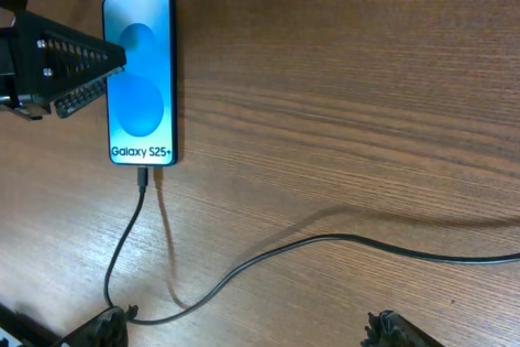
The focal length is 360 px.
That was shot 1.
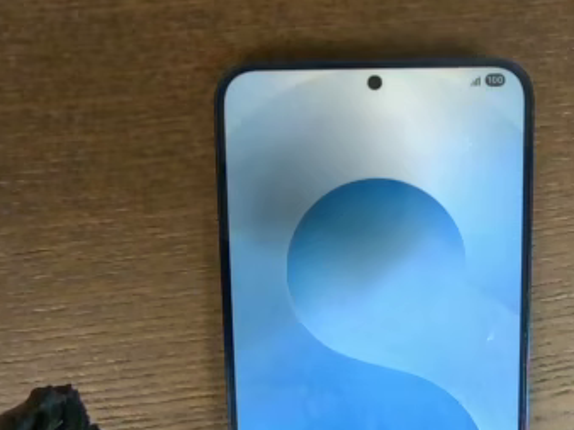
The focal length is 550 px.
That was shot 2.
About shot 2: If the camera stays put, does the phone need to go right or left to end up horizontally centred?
left
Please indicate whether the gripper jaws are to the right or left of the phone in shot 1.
right
